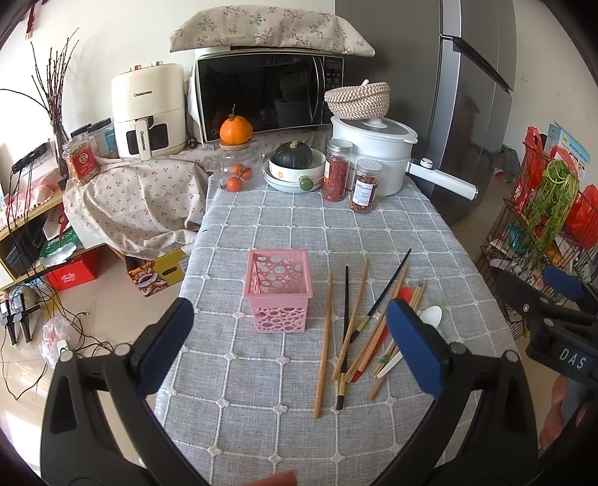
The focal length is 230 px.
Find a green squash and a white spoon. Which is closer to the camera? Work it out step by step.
Green squash: at (293, 154), depth ≈ 54.6 cm
White spoon: at (430, 316), depth ≈ 30.2 cm
Depths: 30.2 < 54.6
Answer: white spoon
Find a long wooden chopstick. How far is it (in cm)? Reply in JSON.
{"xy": [329, 304], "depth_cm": 34.0}
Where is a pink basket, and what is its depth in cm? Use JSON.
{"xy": [291, 286], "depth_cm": 33.8}
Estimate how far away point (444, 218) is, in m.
0.839
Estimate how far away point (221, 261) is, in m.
0.409
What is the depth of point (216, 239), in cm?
45.1
